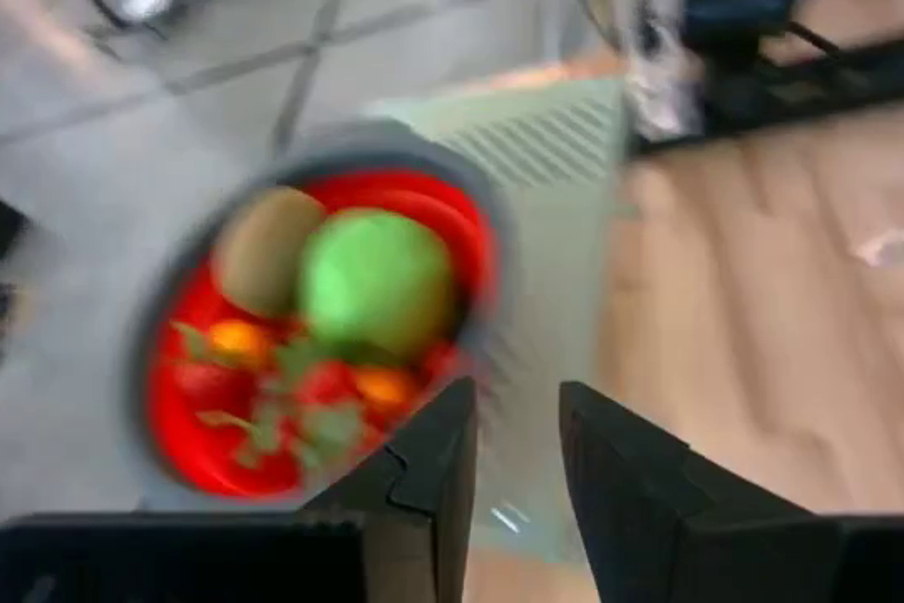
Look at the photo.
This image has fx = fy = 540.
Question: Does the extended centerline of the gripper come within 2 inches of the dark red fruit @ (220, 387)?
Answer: No

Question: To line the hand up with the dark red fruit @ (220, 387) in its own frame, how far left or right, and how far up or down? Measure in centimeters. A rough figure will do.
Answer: 13 centimeters to the left; 7 centimeters down

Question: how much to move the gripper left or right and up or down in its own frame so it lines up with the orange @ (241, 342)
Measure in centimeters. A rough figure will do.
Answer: 13 centimeters to the left; 6 centimeters down

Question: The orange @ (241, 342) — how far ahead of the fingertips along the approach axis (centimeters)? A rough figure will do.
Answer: 16 centimeters

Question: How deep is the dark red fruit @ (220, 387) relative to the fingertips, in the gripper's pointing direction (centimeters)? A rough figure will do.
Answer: 13 centimeters

